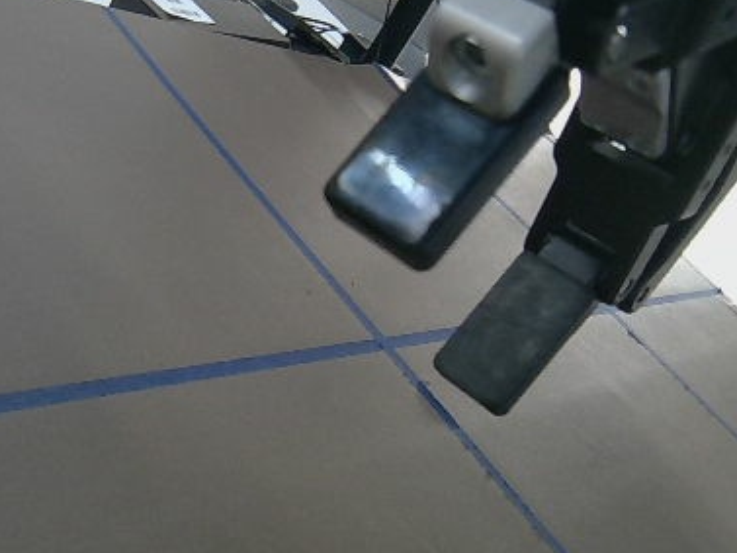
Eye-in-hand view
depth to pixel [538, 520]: 57.0 cm
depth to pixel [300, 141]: 80.7 cm
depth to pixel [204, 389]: 47.0 cm
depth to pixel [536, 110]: 18.9 cm
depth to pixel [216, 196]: 64.3 cm
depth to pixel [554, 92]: 18.8 cm
